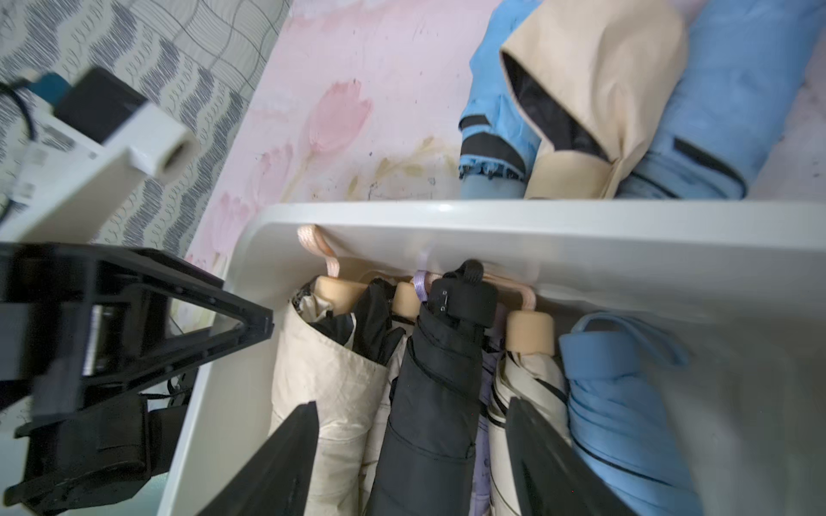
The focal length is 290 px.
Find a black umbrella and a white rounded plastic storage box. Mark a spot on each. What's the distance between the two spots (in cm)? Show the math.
Black umbrella: at (423, 482), depth ≈ 15.3 cm
White rounded plastic storage box: at (715, 269), depth ≈ 9.2 cm
Offset across the image ≈ 14.1 cm
Depth offset = 15.3 − 9.2 = 6.1 cm
Straight-line distance = √(offset across the image² + depth offset²) = √(14.1² + 6.1²) = 15.4 cm
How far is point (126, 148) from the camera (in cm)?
14.4
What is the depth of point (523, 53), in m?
0.16
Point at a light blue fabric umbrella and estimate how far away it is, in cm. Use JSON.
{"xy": [621, 434], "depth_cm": 14.2}
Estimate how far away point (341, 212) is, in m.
0.14
